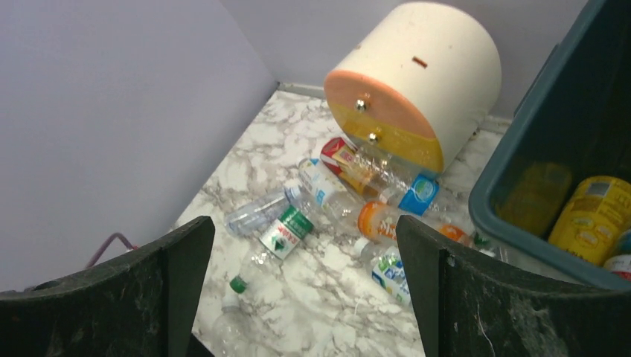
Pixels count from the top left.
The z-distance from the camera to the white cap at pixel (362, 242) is 542 millimetres.
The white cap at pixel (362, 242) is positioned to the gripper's right.
